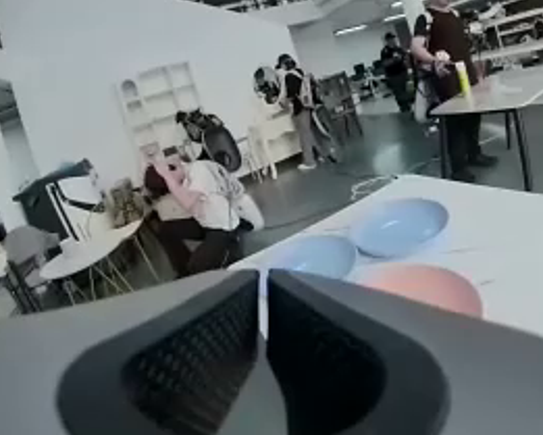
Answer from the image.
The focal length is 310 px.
In terms of depth, which comes first from the camera: the point at (x=396, y=327) or the point at (x=90, y=132)?
point at (x=396, y=327)
depth of the point at (x=452, y=248)
Use metres. Number only.
0.62
In three-dimensional space, how far apart are the point at (x=90, y=132) and the point at (x=53, y=23)? Use metres. Number only.
1.70
What's the camera depth reading for the point at (x=55, y=13)? Use metres. Number only.
3.27
At what distance from the camera does the point at (x=53, y=23) appear? Use metres. Number only.
3.30
What depth does the camera see the point at (x=252, y=142) at? Use metres. Number only.
4.55
What's the range from the camera to the point at (x=17, y=90)? Use metres. Number only.
3.36
